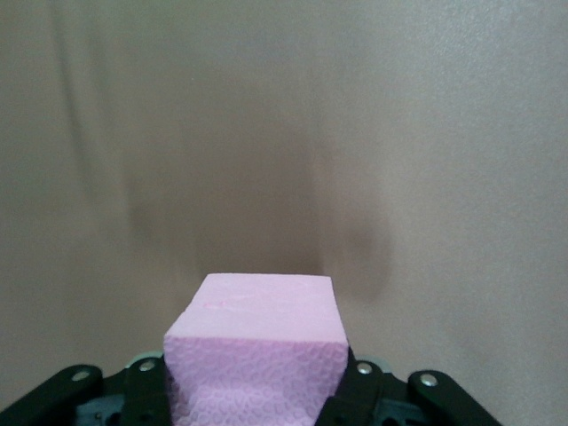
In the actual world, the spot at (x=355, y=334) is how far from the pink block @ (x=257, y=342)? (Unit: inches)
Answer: 3.6 inches
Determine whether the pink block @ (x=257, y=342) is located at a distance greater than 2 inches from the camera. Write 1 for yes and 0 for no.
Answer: 1
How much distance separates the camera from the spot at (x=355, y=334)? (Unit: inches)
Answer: 7.1 inches
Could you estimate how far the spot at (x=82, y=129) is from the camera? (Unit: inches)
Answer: 8.5 inches
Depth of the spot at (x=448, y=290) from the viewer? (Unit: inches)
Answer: 6.6 inches
